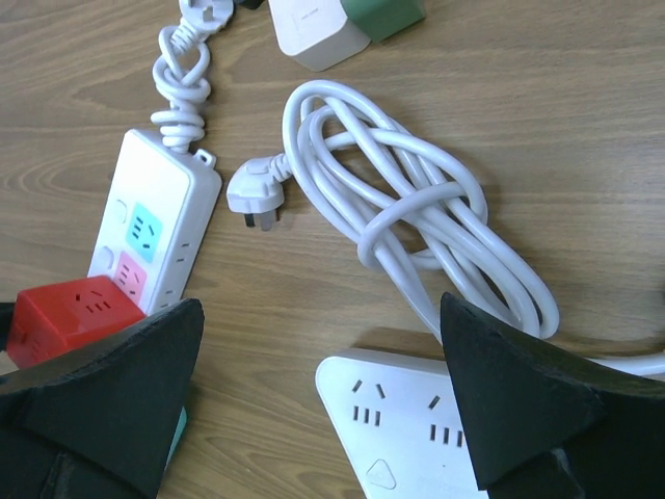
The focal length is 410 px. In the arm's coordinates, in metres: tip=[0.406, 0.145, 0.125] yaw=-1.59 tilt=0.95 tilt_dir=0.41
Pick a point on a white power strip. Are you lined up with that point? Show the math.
White power strip: pixel (164, 191)
Going straight down, the gripper lands at: (387, 286)
Offset right in the picture: about -0.161 m
Offset up in the picture: about 0.057 m
Picture right, in the arm's axes = (cos(yaw), sin(yaw)) = (cos(-1.59), sin(-1.59)) = (-0.019, -1.000)
Picture up, in the arm's axes = (-sin(yaw), cos(yaw)) = (1.000, -0.019)
Move = offset right * picture right + offset up * picture up = -0.161 * (-0.019, -1.000) + 0.057 * (1.000, -0.019) = (0.060, 0.160) m
Target = tip + move = (0.406, 0.145) + (0.060, 0.160) = (0.466, 0.305) m
Length of the move = sqrt(0.060^2 + 0.160^2) = 0.171 m
Lined up (within 0.02 m)? 0.171 >= 0.02, so no
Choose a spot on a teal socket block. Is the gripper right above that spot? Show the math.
Teal socket block: pixel (379, 20)
Going straight down, the gripper lands at: (387, 286)
Offset right in the picture: about -0.002 m
Offset up in the picture: about 0.129 m
Picture right, in the arm's axes = (cos(yaw), sin(yaw)) = (cos(-1.59), sin(-1.59)) = (-0.019, -1.000)
Picture up, in the arm's axes = (-sin(yaw), cos(yaw)) = (1.000, -0.019)
Move = offset right * picture right + offset up * picture up = -0.002 * (-0.019, -1.000) + 0.129 * (1.000, -0.019) = (0.129, 0.000) m
Target = tip + move = (0.406, 0.145) + (0.129, 0.000) = (0.535, 0.145) m
Length of the move = sqrt(0.129^2 + 0.000^2) = 0.129 m
Lined up (within 0.02 m)? 0.129 >= 0.02, so no
